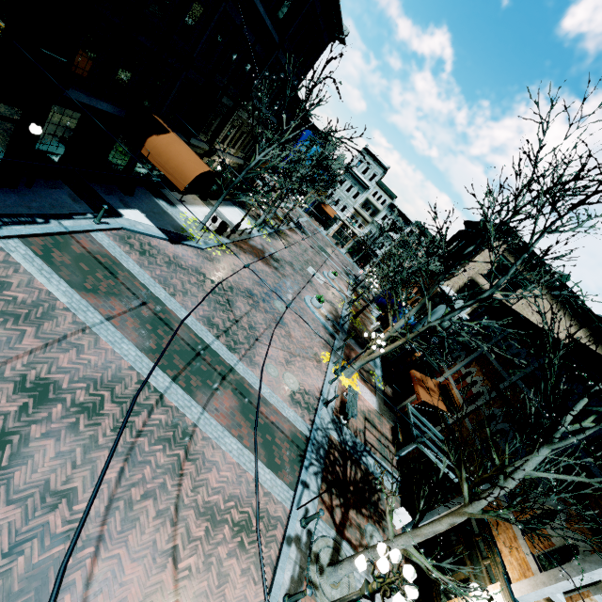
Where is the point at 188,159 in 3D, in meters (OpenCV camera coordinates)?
(-4.66, -5.87, 12.48)

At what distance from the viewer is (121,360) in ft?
28.9

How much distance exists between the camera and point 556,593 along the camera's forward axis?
761 cm

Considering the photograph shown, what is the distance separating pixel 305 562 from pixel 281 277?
1718 cm

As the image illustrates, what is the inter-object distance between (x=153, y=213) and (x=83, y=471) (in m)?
12.9

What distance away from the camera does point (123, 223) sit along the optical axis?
13352 mm

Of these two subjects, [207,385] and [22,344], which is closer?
[22,344]

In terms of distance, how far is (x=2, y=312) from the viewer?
748 cm

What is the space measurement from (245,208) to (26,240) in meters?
20.4

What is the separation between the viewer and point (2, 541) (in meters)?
5.04

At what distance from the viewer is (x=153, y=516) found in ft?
22.1

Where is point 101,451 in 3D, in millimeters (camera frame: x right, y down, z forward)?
(-4578, 3458, 6895)

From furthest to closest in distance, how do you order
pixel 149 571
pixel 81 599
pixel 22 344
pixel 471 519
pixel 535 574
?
pixel 471 519, pixel 535 574, pixel 22 344, pixel 149 571, pixel 81 599

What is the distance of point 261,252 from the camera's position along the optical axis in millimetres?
23531

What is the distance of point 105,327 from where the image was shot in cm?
923

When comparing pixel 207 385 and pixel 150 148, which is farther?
pixel 150 148

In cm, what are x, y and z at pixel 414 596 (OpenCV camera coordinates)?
(213, 555, 565)

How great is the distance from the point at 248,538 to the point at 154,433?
368 centimetres

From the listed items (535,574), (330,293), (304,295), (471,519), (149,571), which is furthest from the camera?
(330,293)

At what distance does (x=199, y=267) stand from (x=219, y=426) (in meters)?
8.65

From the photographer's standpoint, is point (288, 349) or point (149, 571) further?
point (288, 349)

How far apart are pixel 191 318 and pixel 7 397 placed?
6290 mm

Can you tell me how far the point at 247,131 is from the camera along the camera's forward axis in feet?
68.0
